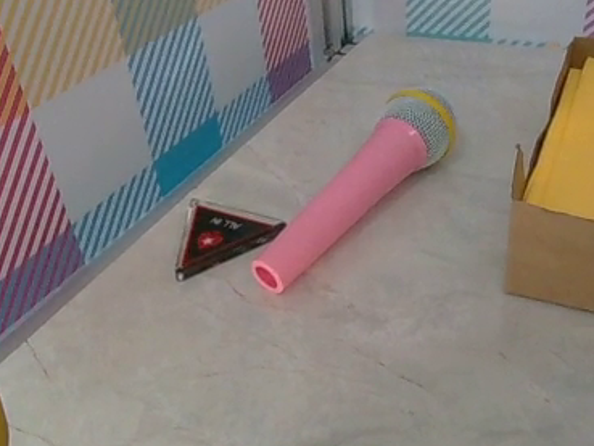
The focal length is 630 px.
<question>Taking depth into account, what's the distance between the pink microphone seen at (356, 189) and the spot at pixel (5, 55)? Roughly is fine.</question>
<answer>22 cm</answer>
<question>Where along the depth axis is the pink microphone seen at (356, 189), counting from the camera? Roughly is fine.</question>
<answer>36 cm</answer>
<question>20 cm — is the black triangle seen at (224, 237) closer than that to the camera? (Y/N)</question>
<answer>N</answer>
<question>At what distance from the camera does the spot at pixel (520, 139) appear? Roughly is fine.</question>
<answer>43 cm</answer>
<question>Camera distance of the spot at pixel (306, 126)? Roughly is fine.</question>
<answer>48 cm</answer>
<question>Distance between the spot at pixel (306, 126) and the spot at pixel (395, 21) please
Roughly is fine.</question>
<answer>24 cm</answer>
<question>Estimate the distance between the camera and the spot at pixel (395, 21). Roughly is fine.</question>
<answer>65 cm</answer>
